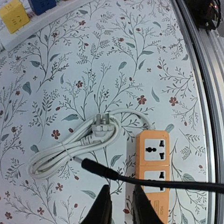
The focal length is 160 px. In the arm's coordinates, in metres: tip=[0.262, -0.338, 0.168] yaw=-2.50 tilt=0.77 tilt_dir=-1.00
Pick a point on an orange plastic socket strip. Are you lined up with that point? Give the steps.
Orange plastic socket strip: pixel (153, 156)
Where the gripper would land, going straight down: (115, 174)
Error right in the picture ≈ 0.057 m
Error up in the picture ≈ 0.028 m
Picture right, in the arm's axes = (cos(yaw), sin(yaw)) = (cos(-2.50), sin(-2.50)) = (-0.801, -0.598)
Picture up, in the arm's axes = (-sin(yaw), cos(yaw)) = (0.598, -0.801)
Move = error right * picture right + error up * picture up = 0.057 * (-0.801, -0.598) + 0.028 * (0.598, -0.801) = (-0.029, -0.057) m
Target = tip + move = (0.262, -0.338) + (-0.029, -0.057) = (0.233, -0.395) m
Distance to move = sqrt((-0.029)^2 + (-0.057)^2) = 0.064 m
Lined up (within 0.02 m)? 0.064 >= 0.02, so no
